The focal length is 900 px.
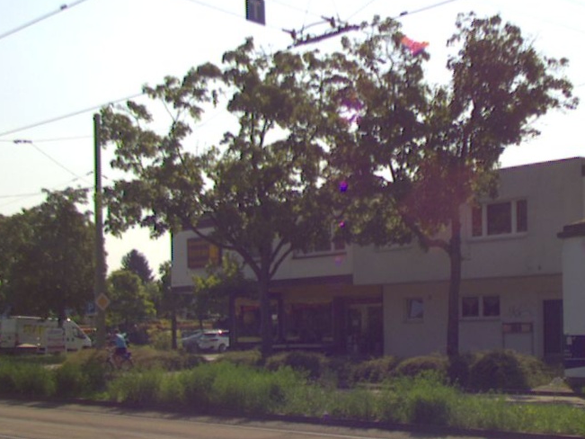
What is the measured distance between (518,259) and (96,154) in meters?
18.1

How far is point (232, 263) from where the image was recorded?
38759 mm

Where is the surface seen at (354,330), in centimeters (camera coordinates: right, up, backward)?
(303, -524, -4327)

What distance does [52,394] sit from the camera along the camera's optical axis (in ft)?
66.2

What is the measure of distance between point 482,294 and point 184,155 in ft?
43.3

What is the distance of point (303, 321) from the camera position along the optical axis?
41.7m

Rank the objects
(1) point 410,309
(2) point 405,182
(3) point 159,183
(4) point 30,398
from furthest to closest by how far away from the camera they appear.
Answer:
(1) point 410,309 > (3) point 159,183 > (2) point 405,182 > (4) point 30,398

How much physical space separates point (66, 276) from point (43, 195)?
4991 millimetres

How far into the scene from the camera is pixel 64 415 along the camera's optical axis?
17688 millimetres

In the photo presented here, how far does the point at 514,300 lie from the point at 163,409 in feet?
65.1

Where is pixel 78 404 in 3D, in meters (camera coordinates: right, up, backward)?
(-4.57, -3.85, -19.02)

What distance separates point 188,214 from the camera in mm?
31336

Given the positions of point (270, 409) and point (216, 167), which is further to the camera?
point (216, 167)

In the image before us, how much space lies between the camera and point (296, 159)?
32290mm

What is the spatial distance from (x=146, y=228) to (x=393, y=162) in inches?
452

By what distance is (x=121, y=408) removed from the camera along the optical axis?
1784 cm

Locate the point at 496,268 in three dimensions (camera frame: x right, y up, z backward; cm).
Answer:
(732, -170, -3193)

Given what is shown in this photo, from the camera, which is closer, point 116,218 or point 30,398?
point 30,398

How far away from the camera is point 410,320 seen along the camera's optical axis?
3690cm

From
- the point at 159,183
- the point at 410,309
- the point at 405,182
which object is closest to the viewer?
the point at 405,182

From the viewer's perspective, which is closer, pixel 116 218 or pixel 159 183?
pixel 159 183

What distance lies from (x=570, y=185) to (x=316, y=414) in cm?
1859

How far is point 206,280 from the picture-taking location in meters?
43.1
